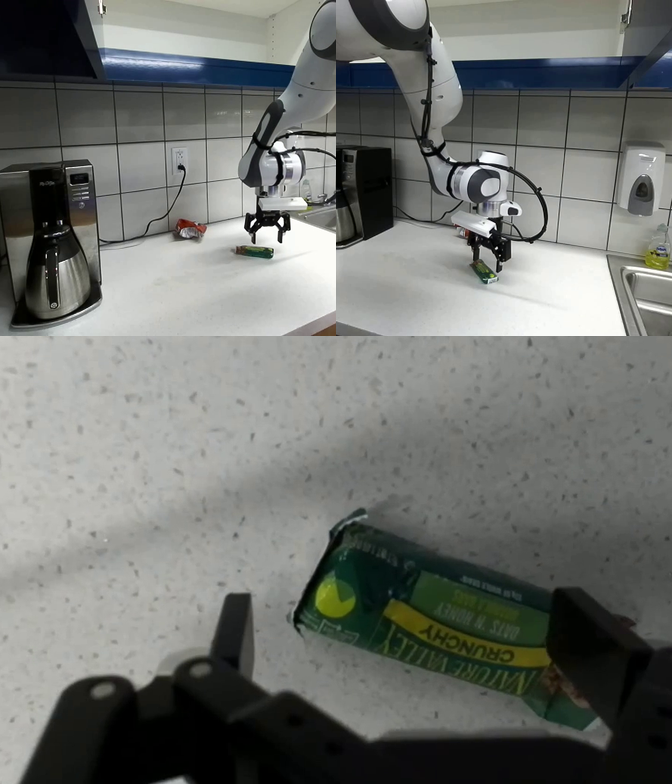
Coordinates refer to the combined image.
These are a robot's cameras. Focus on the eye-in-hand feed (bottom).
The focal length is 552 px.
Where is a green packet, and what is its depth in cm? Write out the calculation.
Pixel: (428, 616)
Opposite edges: (441, 673), (479, 567)
Span in pixels = sqrt((479 - 441)^2 + (673 - 567)^2) = 113 px
Real span ≈ 4.0 cm
Distance = focal length * real span / span in pixels = 552 * 4.0 / 113 = 19.5 cm
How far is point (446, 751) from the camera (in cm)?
9.0
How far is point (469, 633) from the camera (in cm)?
19.3
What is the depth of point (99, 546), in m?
0.202
